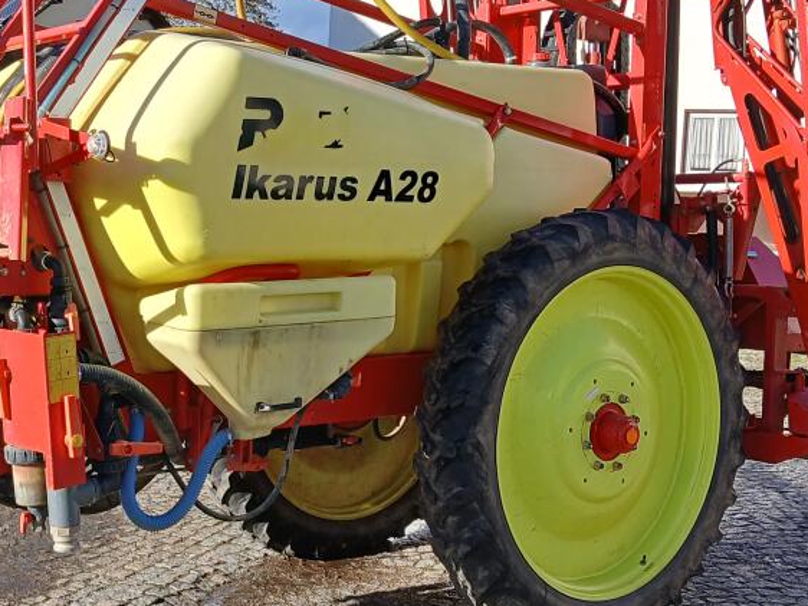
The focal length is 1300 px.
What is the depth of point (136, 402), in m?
4.037
